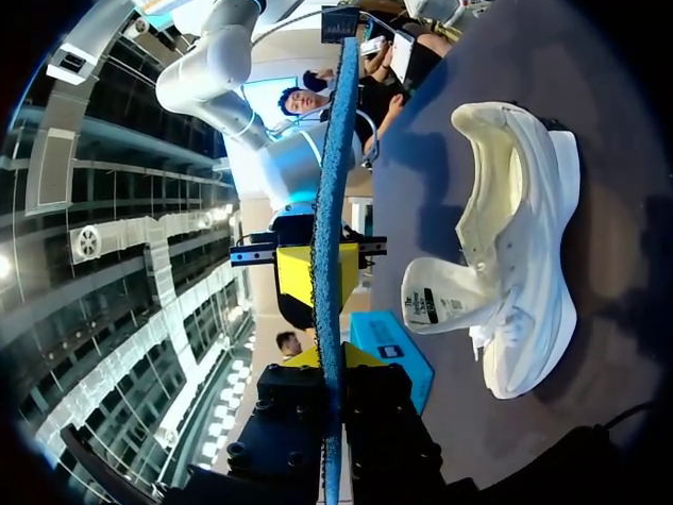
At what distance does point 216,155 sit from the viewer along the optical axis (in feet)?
18.478

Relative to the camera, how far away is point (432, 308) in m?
0.150

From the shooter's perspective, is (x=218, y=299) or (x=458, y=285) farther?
(x=218, y=299)

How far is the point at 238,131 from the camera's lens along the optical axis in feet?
1.502

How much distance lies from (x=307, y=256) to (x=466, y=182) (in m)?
0.320

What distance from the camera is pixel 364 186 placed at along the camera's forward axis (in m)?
2.209

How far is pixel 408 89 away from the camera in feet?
2.725

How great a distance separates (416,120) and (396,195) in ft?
0.852

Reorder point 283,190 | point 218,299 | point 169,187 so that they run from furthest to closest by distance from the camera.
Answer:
1. point 218,299
2. point 169,187
3. point 283,190

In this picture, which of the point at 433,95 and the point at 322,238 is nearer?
the point at 322,238

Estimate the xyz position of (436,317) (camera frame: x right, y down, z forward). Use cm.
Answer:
(7.1, 4.5, 14.3)

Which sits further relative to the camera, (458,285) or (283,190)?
(283,190)

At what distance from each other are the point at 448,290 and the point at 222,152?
729.9cm

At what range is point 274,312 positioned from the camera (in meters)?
2.736

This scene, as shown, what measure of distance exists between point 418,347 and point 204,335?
6529mm

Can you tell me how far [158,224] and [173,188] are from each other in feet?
4.731

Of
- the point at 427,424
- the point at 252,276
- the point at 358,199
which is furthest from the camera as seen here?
the point at 252,276

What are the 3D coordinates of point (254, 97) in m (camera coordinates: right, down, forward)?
(-0.608, -1.165, 1.307)

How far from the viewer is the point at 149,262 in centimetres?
336.3

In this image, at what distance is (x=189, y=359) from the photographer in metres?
4.090

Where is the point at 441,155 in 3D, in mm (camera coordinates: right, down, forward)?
(204, -188, 374)

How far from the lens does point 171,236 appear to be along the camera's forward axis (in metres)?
4.312

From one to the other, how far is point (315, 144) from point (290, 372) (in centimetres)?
31.7
